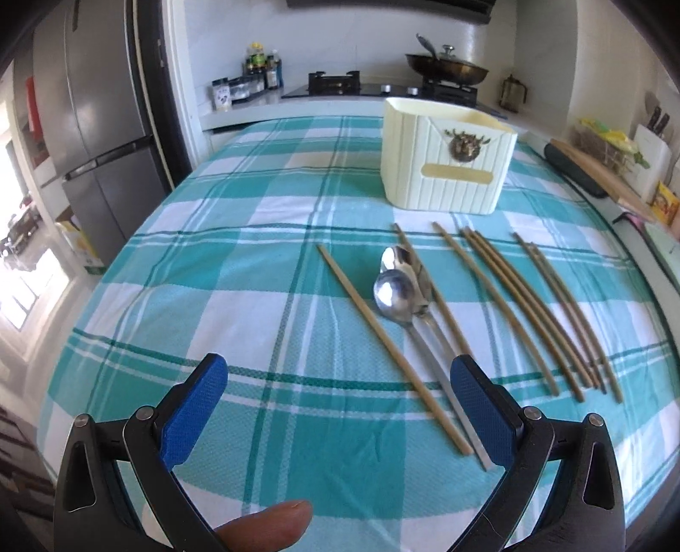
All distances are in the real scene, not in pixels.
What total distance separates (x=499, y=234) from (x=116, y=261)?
52.4 cm

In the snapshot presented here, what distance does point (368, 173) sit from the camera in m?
0.40

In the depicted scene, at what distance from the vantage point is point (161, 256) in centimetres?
27.3

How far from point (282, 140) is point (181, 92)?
402 millimetres

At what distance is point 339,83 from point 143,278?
89.3 centimetres

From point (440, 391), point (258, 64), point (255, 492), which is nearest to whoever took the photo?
point (255, 492)

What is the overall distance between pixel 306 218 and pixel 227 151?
0.36 m

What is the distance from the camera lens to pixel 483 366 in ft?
0.58

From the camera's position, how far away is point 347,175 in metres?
0.39

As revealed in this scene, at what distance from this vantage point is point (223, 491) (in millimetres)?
116

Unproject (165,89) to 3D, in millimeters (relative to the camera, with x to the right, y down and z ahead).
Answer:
(-504, -546, 496)

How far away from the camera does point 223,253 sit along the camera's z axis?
271 millimetres

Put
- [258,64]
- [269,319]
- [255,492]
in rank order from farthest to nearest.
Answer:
[258,64], [269,319], [255,492]

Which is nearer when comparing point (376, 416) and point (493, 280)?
point (376, 416)

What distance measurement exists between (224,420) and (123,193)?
1.11 meters

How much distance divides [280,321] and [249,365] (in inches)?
1.83

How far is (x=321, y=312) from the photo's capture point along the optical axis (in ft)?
0.72

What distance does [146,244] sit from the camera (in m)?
0.29

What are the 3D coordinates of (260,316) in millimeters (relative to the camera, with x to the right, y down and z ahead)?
(-68, 34, 216)

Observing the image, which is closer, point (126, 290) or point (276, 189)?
point (126, 290)

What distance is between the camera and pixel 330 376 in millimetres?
180

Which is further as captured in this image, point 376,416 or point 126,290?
point 126,290

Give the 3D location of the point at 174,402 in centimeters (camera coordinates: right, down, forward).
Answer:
(-5.6, 4.2, 6.8)
